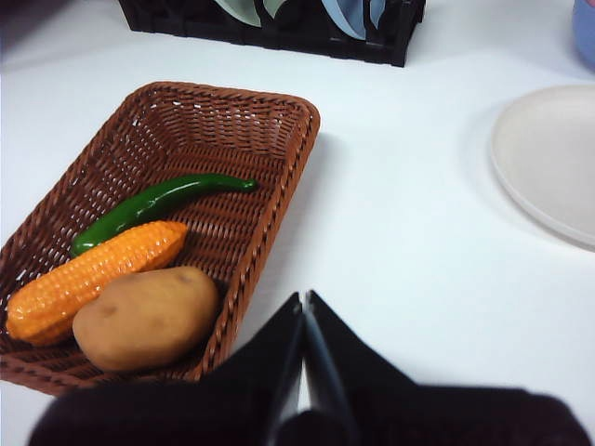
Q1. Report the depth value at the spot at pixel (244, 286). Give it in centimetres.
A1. 28.2 centimetres

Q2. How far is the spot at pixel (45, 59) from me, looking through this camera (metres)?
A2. 0.596 metres

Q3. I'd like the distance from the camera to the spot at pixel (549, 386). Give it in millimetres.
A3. 288 millimetres

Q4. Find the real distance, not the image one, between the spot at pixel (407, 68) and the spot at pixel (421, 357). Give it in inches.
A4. 14.4 inches

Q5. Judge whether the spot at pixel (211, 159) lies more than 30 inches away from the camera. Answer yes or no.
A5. No

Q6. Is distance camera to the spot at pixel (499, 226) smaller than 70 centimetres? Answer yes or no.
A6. Yes

